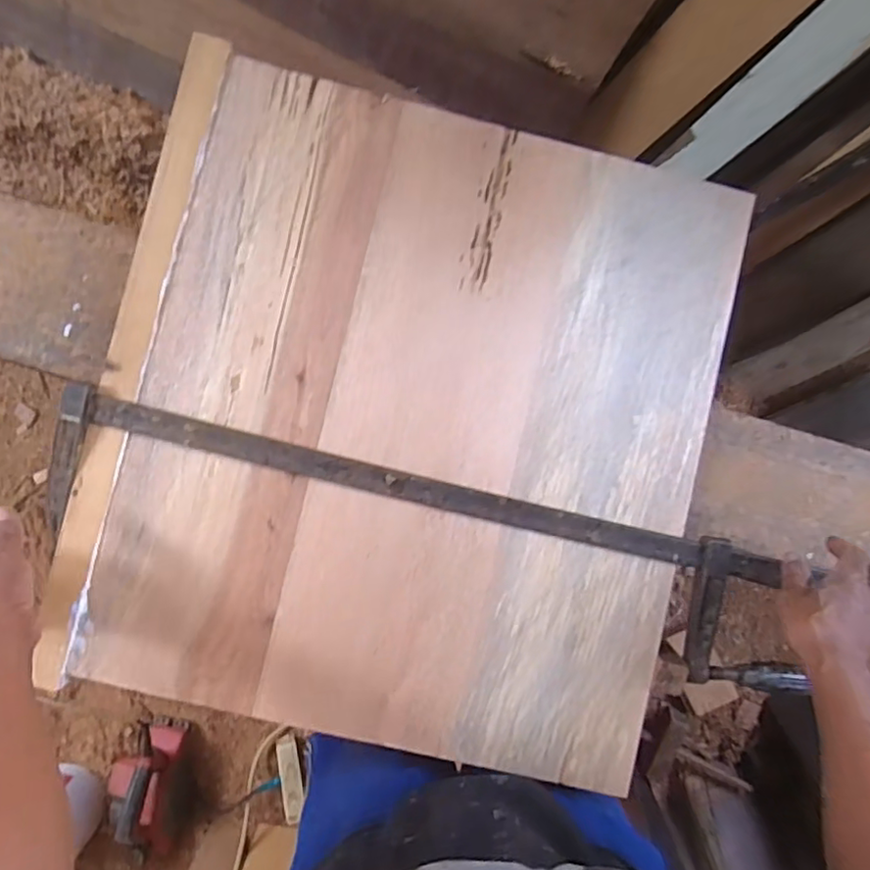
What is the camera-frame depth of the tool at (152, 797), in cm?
119.5
